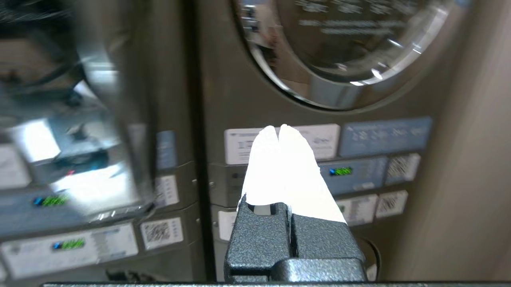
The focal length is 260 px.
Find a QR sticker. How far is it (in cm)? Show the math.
Position in the image: (162, 231)
Edges: (142, 236), (181, 229)
Size in pixels = sqrt((181 - 142)^2 + (236 - 229)^2) = 40 px
Real size ≈ 10.3 cm
Distance = focal length * real size / size in pixels = 260 * 10.3 / 40 = 67.0 cm
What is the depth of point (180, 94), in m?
0.594
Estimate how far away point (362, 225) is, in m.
0.868
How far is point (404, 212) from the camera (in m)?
0.905
